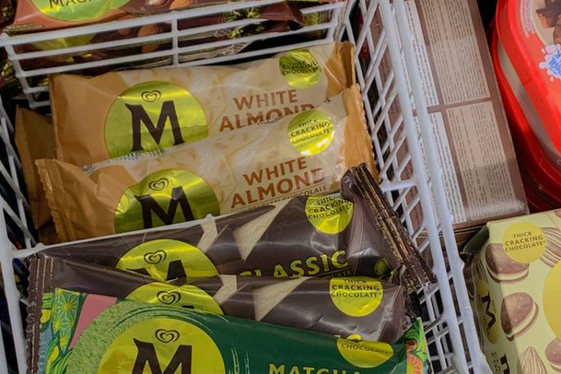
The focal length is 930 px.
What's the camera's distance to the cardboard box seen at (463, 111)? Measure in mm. 522 mm
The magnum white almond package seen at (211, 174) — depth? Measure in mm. 445 mm
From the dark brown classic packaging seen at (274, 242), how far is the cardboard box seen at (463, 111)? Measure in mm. 164 mm
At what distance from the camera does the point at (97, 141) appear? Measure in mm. 455 mm
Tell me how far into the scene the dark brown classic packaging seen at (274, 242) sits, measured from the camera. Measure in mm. 427 mm
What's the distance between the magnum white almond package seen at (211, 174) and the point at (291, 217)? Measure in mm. 47 mm
